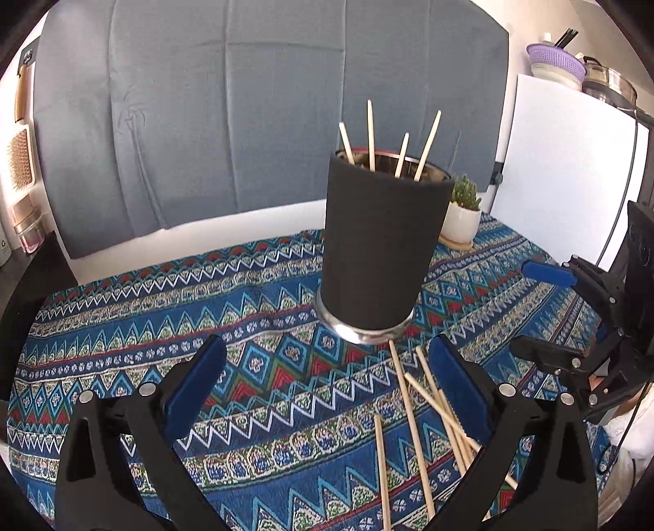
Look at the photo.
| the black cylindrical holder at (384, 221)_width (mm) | 93 |
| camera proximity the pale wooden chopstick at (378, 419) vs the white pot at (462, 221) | pale wooden chopstick |
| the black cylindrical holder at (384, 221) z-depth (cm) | 17.1 |
